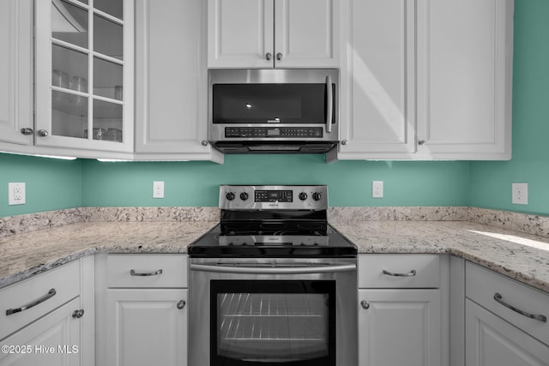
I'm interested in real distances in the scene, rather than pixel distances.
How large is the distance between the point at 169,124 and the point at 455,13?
175 cm

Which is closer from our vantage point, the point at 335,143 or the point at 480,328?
the point at 480,328

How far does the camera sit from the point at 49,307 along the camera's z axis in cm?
104

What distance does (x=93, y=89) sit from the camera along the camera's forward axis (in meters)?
1.49

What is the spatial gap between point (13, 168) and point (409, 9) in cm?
231

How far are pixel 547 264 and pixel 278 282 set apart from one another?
3.21 feet

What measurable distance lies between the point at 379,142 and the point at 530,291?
949 millimetres

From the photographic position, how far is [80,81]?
1.43m

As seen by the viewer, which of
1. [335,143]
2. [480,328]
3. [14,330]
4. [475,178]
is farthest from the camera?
[475,178]

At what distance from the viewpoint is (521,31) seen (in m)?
1.59

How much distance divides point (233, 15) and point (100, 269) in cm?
148

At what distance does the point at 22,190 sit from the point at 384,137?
1999mm

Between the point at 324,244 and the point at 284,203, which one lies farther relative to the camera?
the point at 284,203

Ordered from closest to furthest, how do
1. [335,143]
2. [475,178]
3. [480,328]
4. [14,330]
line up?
[14,330] → [480,328] → [335,143] → [475,178]

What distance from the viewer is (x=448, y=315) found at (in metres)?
1.28

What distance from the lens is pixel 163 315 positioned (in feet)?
4.17

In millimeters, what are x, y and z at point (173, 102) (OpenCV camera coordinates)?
(-583, -467, 1635)

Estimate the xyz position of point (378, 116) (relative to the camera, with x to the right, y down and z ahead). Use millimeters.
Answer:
(593, -380, 1606)

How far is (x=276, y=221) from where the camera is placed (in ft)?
6.11

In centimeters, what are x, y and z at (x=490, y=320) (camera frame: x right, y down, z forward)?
(80, 51, 105)

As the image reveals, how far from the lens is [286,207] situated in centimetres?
185

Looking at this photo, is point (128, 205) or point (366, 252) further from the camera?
point (128, 205)

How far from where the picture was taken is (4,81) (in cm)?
113
